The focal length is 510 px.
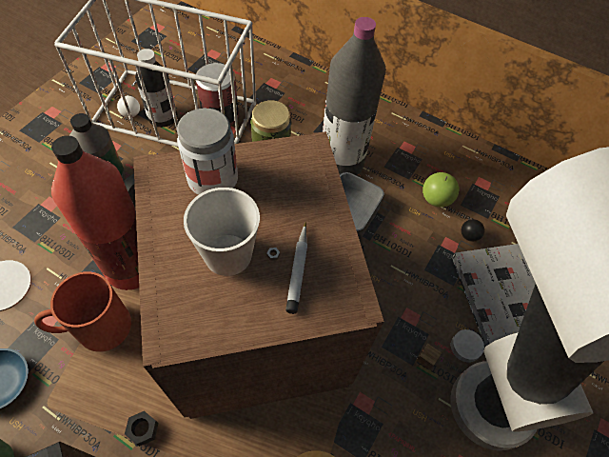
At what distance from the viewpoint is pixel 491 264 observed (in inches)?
34.02

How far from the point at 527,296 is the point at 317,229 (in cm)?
43.8

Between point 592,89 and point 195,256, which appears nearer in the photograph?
point 195,256

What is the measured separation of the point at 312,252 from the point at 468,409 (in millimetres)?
350

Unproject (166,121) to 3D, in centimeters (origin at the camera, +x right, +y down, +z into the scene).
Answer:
(-27.4, -21.4, 100.6)

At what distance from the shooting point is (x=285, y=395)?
0.729 metres

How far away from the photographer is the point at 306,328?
536mm

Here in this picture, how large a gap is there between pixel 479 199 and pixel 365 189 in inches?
8.57

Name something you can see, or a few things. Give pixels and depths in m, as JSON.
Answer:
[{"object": "mug", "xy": [86, 307], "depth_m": 0.795}, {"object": "jar", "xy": [207, 149], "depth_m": 0.539}, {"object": "bottle", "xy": [97, 210], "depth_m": 0.636}]

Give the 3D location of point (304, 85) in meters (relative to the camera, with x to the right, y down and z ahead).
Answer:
(-0.001, -0.311, 1.095)

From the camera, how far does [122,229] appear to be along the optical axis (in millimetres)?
696

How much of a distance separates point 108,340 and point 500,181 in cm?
75.8

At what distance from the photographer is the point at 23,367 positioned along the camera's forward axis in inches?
29.39

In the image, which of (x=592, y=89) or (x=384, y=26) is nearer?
(x=592, y=89)

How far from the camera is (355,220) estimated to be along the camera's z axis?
36.12 inches

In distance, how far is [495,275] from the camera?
85.3cm

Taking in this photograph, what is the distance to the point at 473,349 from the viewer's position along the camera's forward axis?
789mm
